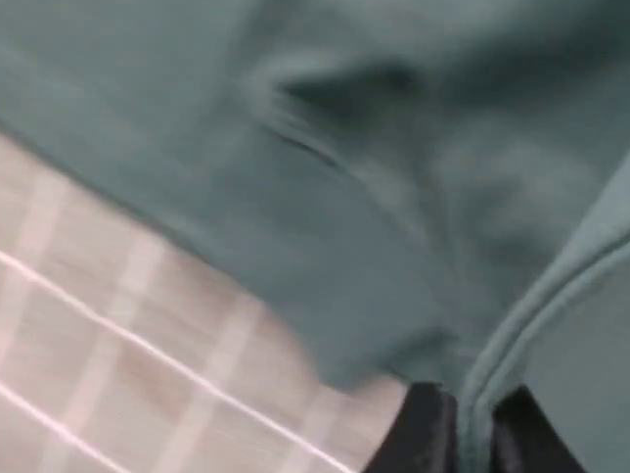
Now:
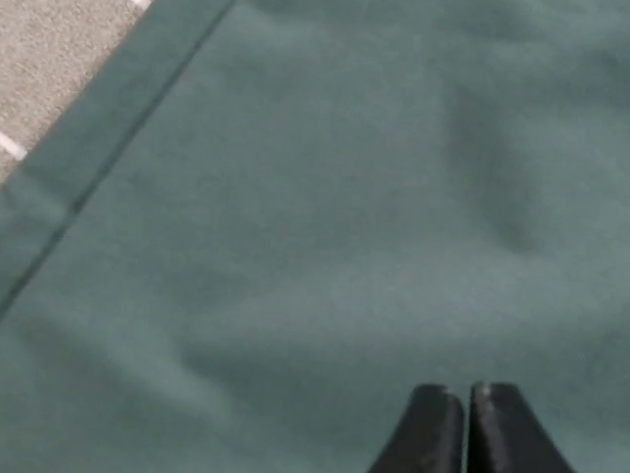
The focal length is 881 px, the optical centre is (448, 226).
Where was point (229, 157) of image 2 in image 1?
out of view
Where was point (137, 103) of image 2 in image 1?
out of view
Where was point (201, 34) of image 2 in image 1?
out of view
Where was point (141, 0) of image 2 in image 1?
out of view
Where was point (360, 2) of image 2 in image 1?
out of view
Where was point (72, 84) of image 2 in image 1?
out of view
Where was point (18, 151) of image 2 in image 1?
out of view
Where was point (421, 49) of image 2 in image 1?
out of view
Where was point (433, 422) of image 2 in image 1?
on the gripper
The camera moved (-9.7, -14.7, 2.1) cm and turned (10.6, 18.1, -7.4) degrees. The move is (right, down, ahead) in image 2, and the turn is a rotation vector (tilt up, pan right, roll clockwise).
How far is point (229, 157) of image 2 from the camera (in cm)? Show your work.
Match in image 1: out of view, so can't triangulate
Estimated depth ≈ 20.8 cm
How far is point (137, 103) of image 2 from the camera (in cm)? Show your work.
Match in image 1: out of view, so can't triangulate
Estimated depth ≈ 20.7 cm
